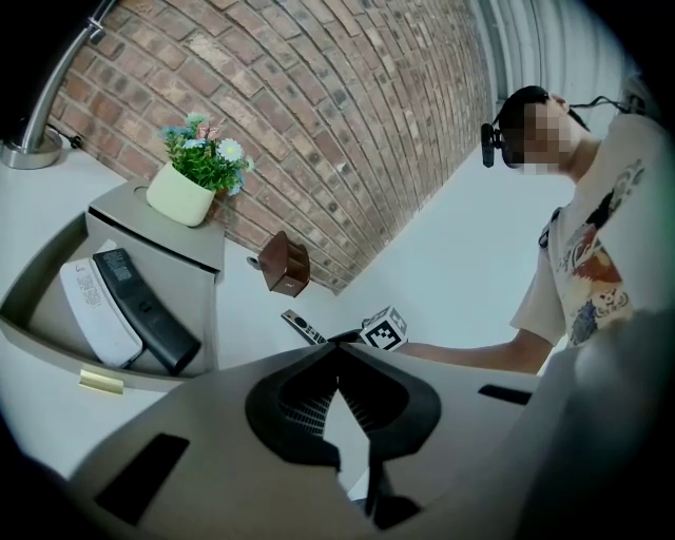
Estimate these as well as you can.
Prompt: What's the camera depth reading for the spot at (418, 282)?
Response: around 0.730 m

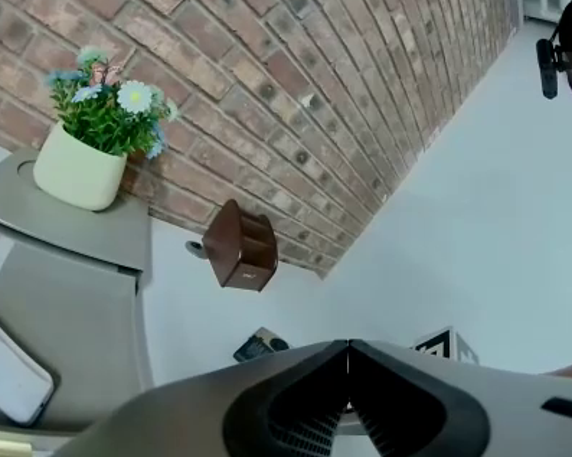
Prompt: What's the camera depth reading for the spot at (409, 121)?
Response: around 0.632 m

